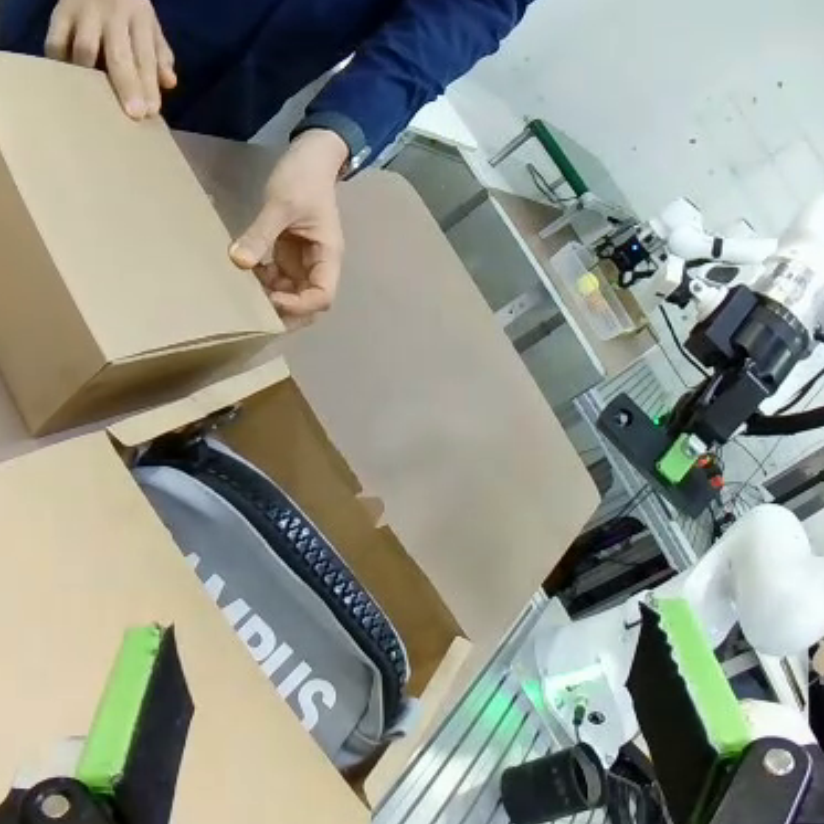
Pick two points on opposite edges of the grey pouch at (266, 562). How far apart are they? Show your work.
Physical size ≈ 20.3 cm
Opposite edges: (176, 435), (391, 737)
Size in pixels = √((391 − 176)² + (737 − 435)²) = 371 px
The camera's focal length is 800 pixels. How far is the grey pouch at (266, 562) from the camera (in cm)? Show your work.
Distance = focal length × physical size ÷ size in pixels = 800 × 20.3 ÷ 371 = 43.8 cm
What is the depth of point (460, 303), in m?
1.100
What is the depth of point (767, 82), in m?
2.966
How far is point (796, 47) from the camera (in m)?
2.867
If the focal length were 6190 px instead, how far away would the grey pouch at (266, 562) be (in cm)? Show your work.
Distance = focal length × physical size ÷ size in pixels = 6190 × 20.3 ÷ 371 = 338.7 cm
